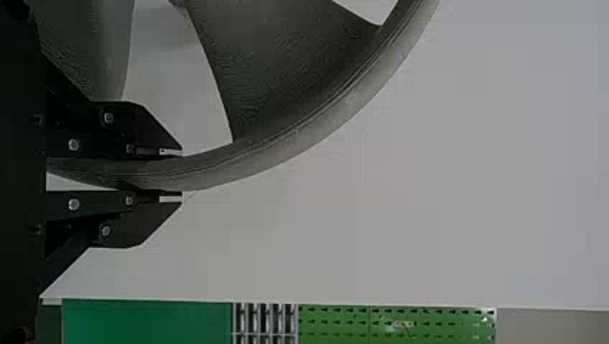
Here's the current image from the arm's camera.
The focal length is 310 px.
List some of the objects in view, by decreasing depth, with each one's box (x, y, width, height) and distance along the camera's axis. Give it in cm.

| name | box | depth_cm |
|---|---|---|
| metal grate | [299, 305, 197, 39] | 120.1 |
| metal grate | [231, 302, 68, 42] | 103.7 |

